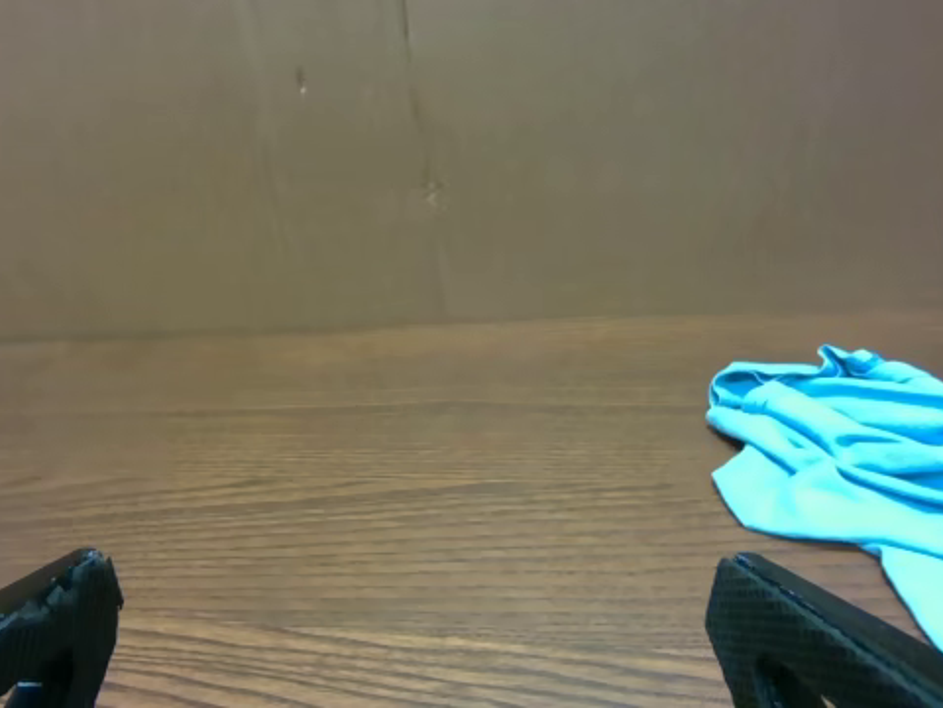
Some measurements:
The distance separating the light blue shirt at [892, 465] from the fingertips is 36.6 centimetres.
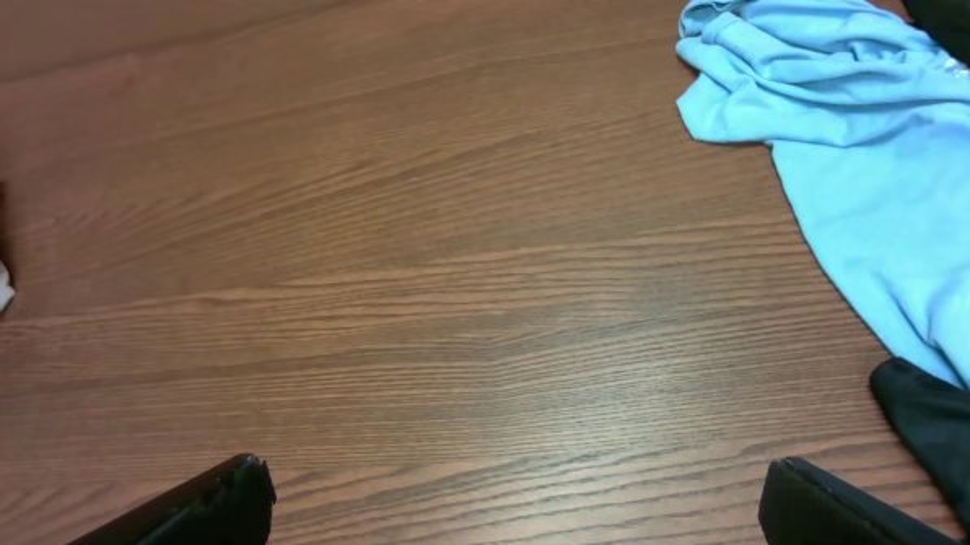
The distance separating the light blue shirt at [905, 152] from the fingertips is 42.1 centimetres.
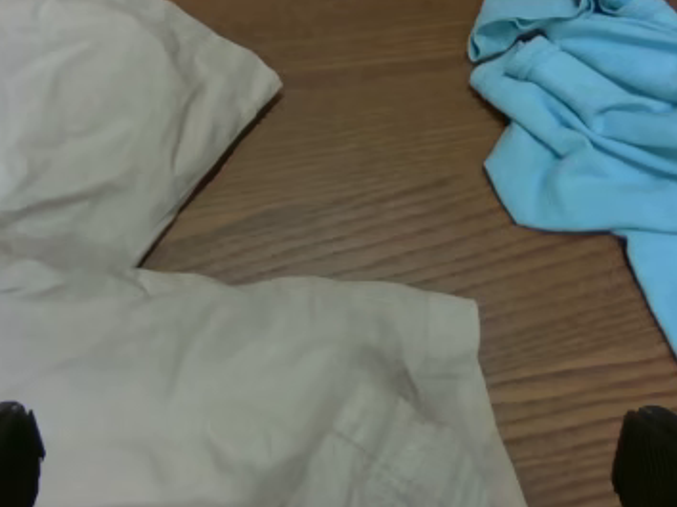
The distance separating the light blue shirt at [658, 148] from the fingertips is 33.5 centimetres.
